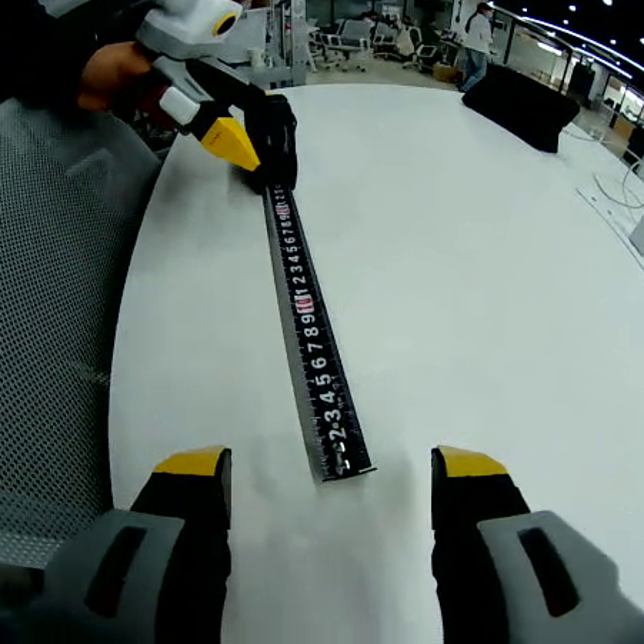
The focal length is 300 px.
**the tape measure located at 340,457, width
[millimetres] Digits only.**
27

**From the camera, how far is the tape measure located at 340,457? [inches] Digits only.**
5.1

